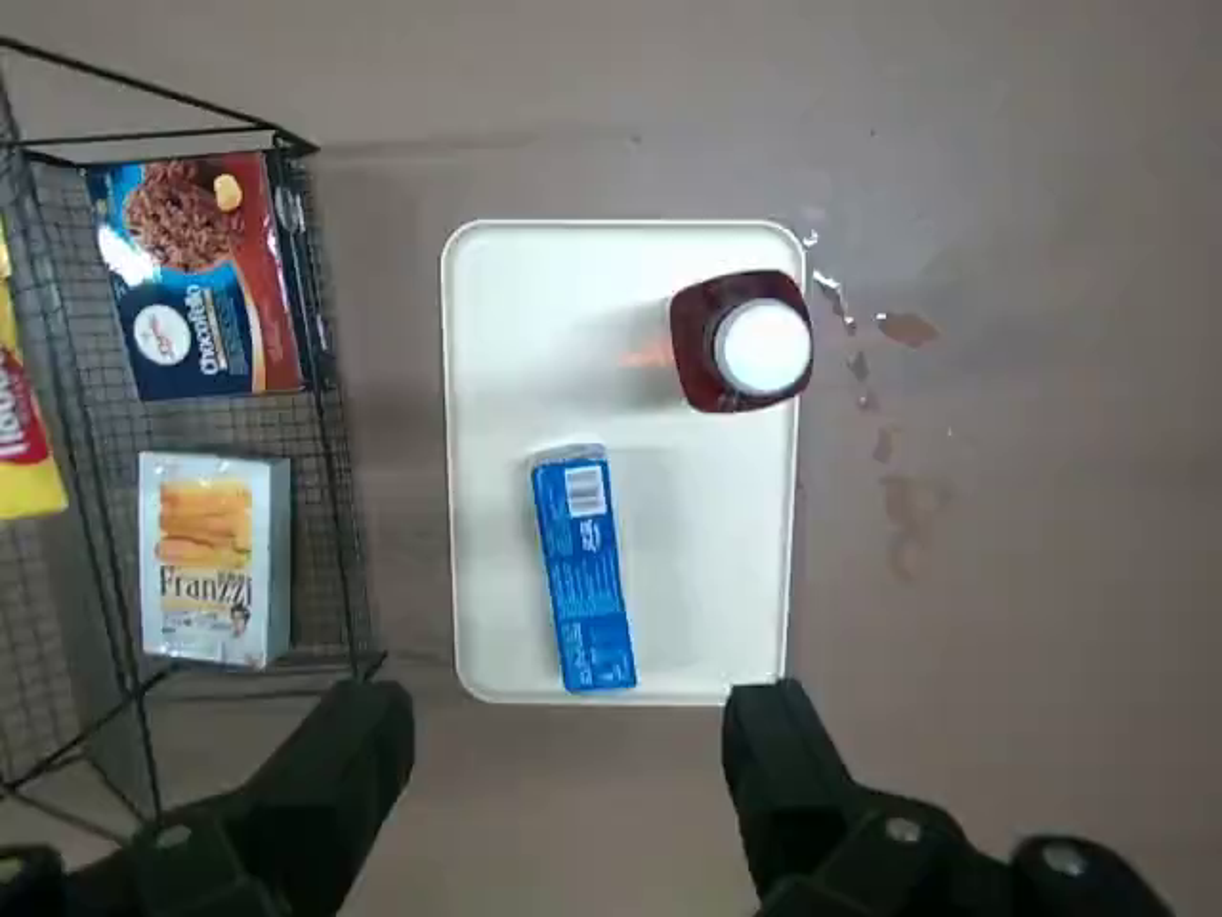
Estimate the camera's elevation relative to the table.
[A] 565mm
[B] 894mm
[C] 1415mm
A

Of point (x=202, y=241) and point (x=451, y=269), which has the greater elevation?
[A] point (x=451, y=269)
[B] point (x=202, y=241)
B

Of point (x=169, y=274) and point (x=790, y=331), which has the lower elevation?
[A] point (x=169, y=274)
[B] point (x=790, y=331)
A

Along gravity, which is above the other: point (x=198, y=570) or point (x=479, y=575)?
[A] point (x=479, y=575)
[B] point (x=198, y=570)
B

